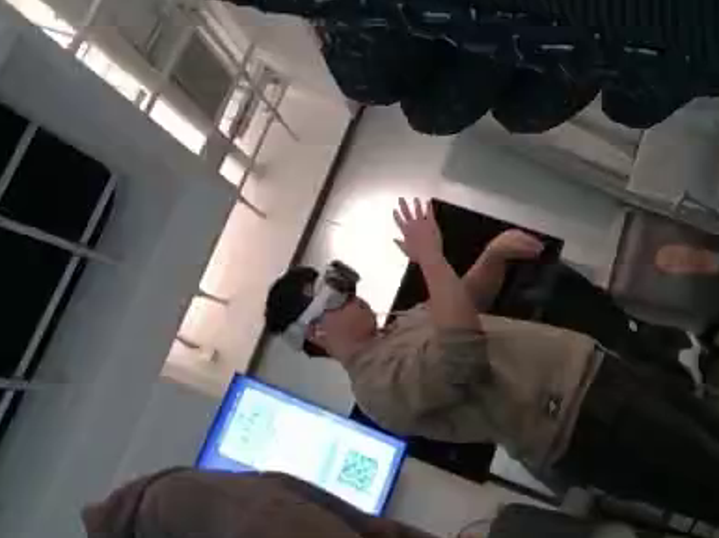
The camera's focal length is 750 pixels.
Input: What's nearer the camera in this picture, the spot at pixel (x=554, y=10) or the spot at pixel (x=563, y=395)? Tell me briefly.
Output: The spot at pixel (x=554, y=10) sits closer.
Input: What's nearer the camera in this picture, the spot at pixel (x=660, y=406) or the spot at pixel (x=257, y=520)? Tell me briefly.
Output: The spot at pixel (x=257, y=520) sits closer.
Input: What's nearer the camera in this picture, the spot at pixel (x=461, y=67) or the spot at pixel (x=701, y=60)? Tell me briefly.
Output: The spot at pixel (x=701, y=60) sits closer.
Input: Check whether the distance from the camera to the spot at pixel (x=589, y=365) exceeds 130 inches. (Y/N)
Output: N.
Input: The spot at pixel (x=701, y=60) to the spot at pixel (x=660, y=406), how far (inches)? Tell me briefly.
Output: Somewhere around 53.2 inches.
